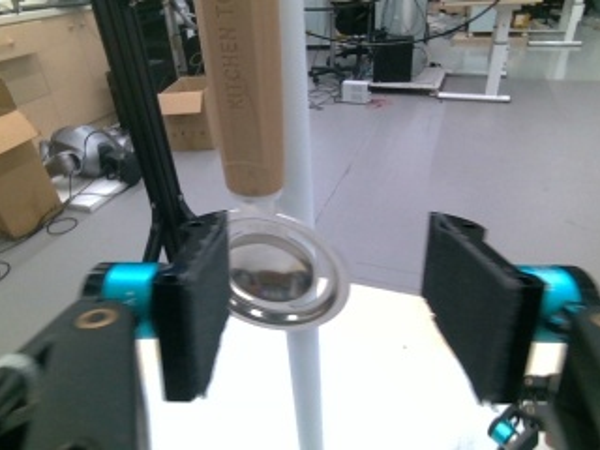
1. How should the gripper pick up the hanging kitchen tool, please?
Please close the jaws gently around its brown handle, keeping it steady so that it doesn't swing.
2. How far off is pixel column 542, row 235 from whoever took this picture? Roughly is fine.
1.6 m
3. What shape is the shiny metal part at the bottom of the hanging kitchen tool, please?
Round, with a raised rim.
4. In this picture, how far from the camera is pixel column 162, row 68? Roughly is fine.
3.4 m
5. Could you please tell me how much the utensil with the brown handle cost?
I'm afraid the photo doesn't show what it cost, so I can't tell.
